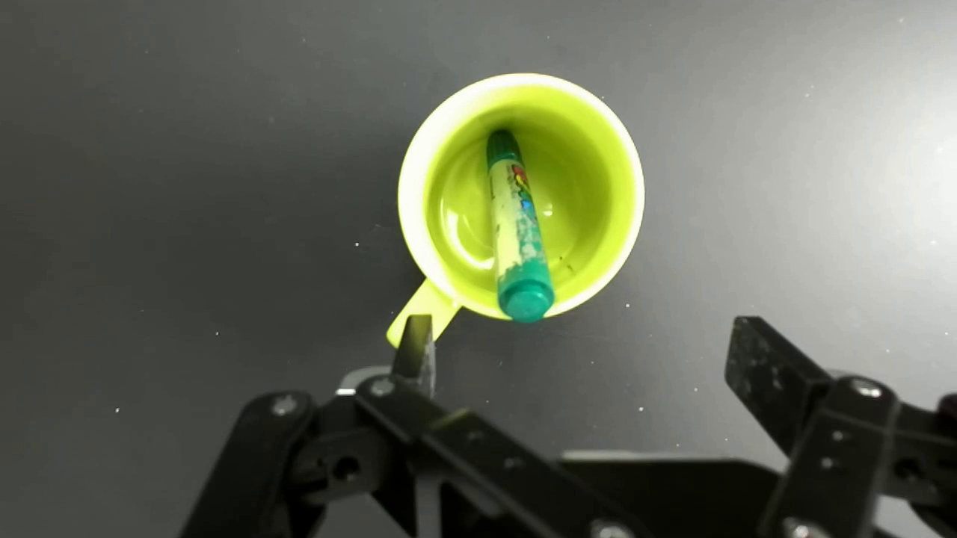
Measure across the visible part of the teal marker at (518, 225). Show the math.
True span ≈ 1.8 cm
Edges: (492, 228), (538, 223)
Span in the image = √((538 - 492)² + (228 - 223)²) = 46 px
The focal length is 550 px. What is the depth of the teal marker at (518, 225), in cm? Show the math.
Depth = focal length × true span / span in the image = 550 × 1.8 / 46 = 21.5 cm
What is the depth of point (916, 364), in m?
0.29
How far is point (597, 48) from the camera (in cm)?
28.0
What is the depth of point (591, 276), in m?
0.20
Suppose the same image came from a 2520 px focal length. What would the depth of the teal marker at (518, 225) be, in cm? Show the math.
Depth = focal length × true span / span in the image = 2520 × 1.8 / 46 = 98.6 cm
